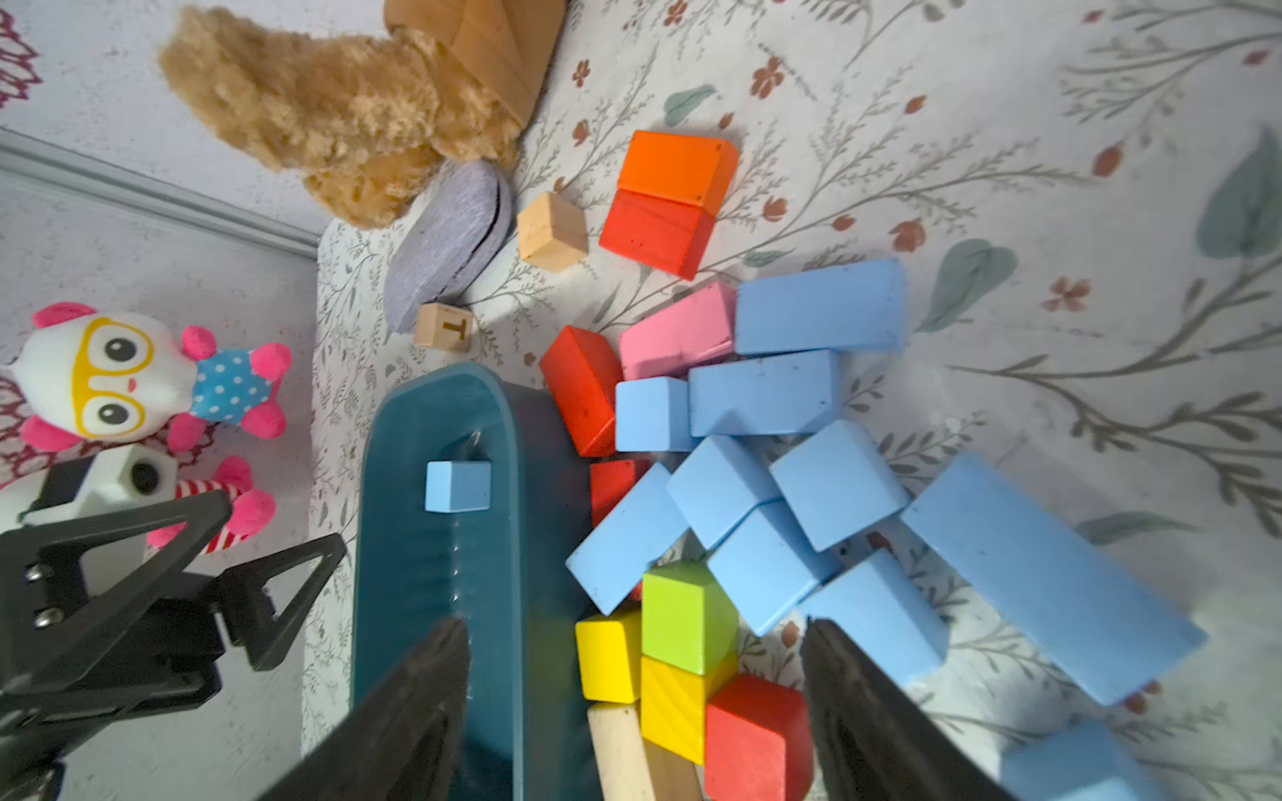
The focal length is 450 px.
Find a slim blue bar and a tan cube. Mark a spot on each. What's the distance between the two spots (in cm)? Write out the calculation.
Slim blue bar: pixel (1097, 621), depth ≈ 11.7 cm
Tan cube: pixel (549, 223), depth ≈ 25.3 cm
Offset across the image ≈ 22.3 cm
Depth offset = 25.3 - 11.7 = 13.6 cm
Distance = √(offset across the image² + depth offset²) = √(22.3² + 13.6²) = 26.1 cm
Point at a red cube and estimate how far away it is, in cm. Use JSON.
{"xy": [758, 765], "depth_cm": 15.2}
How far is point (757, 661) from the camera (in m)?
0.19
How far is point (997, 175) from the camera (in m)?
0.15
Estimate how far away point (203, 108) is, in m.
0.21
